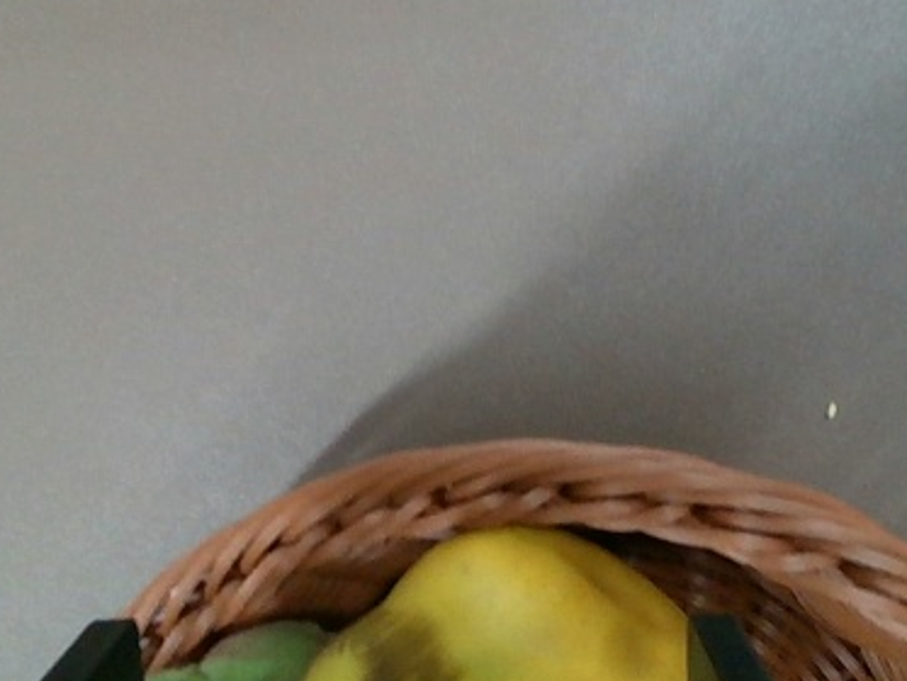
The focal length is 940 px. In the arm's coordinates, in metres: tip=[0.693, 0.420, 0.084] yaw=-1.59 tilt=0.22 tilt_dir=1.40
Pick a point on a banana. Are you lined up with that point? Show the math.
Banana: at (516, 628)
Going straight down, the gripper lands at: (415, 633)
Gap right in the picture ≈ 0.016 m
Gap up in the picture ≈ -0.001 m
Picture right, in the arm's axes = (cos(yaw), sin(yaw)) = (cos(-1.59), sin(-1.59)) = (-0.019, -1.000)
Picture up, in the arm's axes = (-sin(yaw), cos(yaw)) = (1.000, -0.019)
Move = gap right · picture right + gap up · picture up = 0.016 · (-0.019, -1.000) + (-0.001) · (1.000, -0.019) = (-0.001, -0.016) m
Target = tip + move = (0.693, 0.420) + (-0.001, -0.016) = (0.692, 0.404) m
Distance to move = √((-0.001)² + (-0.016)²) = 0.016 m
Lined up (within 0.02 m)? 0.016 < 0.02, so yes
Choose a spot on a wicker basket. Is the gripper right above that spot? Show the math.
Wicker basket: at (874, 633)
Going straight down, the gripper lands at: (415, 633)
Gap right in the picture ≈ 0.080 m
Gap up in the picture ≈ -0.005 m
Picture right, in the arm's axes = (cos(yaw), sin(yaw)) = (cos(-1.59), sin(-1.59)) = (-0.019, -1.000)
Picture up, in the arm's axes = (-sin(yaw), cos(yaw)) = (1.000, -0.019)
Move = gap right · picture right + gap up · picture up = 0.080 · (-0.019, -1.000) + (-0.005) · (1.000, -0.019) = (-0.007, -0.080) m
Target = tip + move = (0.693, 0.420) + (-0.007, -0.080) = (0.686, 0.340) m
Distance to move = √((-0.007)² + (-0.080)²) = 0.080 m
Lined up (within 0.02 m)? 0.080 ≥ 0.02, so no
